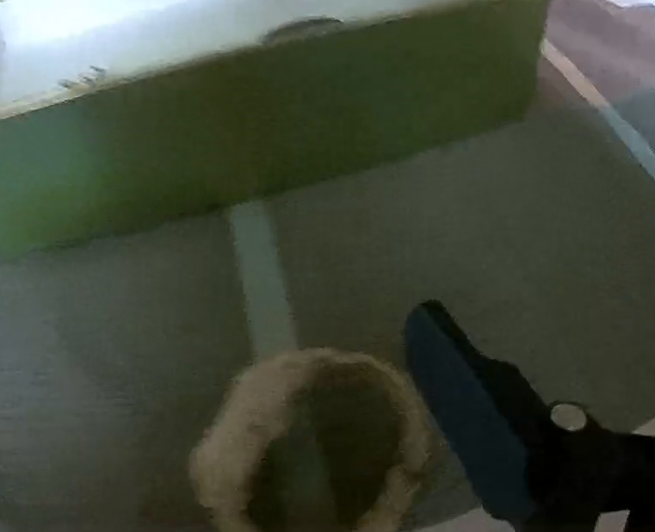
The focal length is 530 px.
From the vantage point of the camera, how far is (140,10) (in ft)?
1.018

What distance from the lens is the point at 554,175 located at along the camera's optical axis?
0.756 feet

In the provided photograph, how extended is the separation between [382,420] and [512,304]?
0.216ft

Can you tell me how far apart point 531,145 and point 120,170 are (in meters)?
0.188

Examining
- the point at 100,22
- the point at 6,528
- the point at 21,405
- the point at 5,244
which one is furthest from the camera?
the point at 100,22

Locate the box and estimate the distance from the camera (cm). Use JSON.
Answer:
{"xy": [219, 135], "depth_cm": 18.3}

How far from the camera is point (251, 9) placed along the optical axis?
31.3 cm

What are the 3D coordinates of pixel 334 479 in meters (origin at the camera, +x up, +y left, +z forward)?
(-0.066, -0.005, 0.155)

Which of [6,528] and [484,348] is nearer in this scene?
[6,528]

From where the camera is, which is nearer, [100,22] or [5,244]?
[5,244]

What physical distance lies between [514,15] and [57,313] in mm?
219

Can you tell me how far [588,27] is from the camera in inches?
11.51

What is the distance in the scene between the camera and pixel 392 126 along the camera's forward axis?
216 millimetres

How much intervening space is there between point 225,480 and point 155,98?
122 mm

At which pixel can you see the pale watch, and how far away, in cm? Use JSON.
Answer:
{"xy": [313, 470], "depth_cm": 15.6}

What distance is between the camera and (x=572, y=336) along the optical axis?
7.22 inches

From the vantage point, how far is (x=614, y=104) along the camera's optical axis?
0.262 metres

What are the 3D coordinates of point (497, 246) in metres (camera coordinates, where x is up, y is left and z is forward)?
(0.005, -0.069, 0.207)

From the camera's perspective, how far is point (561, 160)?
0.775 feet
